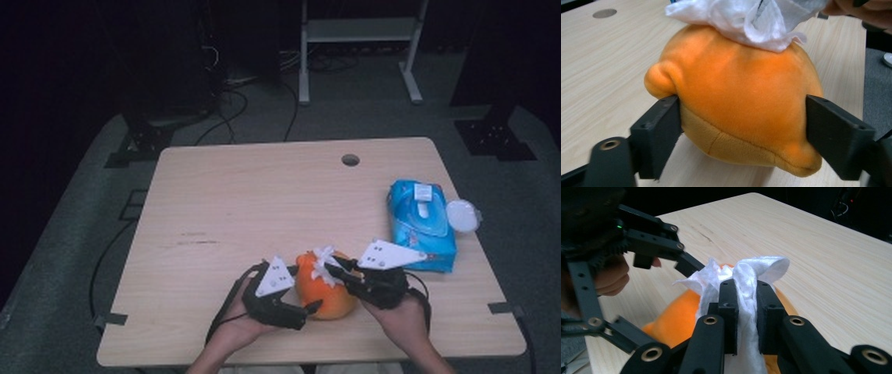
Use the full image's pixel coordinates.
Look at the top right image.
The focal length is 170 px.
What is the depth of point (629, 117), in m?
0.199
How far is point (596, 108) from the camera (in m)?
0.207
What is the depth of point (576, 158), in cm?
16.8
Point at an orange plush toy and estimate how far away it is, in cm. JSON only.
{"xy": [737, 97], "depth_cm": 7.9}
